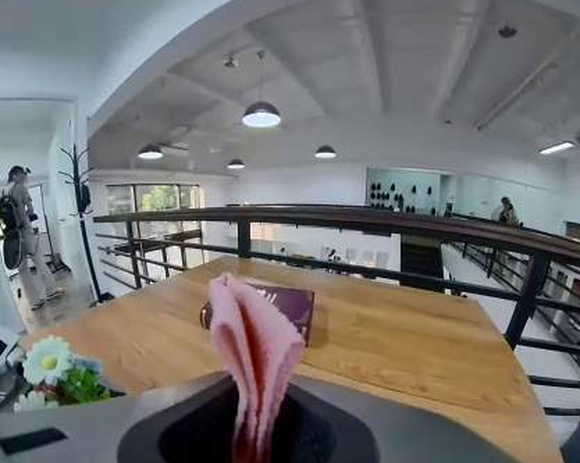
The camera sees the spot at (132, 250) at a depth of 164.3 cm.
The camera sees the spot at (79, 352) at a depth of 23.9 cm.
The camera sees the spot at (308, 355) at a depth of 33.3 cm.
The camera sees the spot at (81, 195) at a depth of 147.1 cm.
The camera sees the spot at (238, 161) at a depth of 598.4 cm.
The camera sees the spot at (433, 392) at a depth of 24.6 cm.
